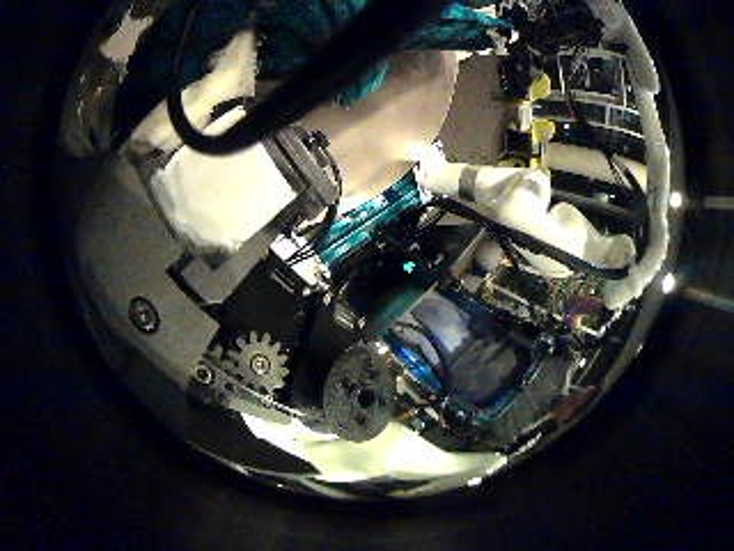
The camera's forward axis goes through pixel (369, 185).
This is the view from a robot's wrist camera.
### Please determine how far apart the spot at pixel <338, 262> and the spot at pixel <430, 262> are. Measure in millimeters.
approx. 223 mm

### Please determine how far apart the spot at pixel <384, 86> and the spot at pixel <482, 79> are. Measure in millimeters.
approx. 2375 mm

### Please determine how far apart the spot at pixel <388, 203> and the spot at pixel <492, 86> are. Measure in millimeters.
approx. 2669 mm

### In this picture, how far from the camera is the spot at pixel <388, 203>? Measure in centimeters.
approx. 45.4 cm

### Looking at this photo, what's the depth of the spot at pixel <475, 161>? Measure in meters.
approx. 1.919 m

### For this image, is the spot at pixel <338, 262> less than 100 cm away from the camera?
yes

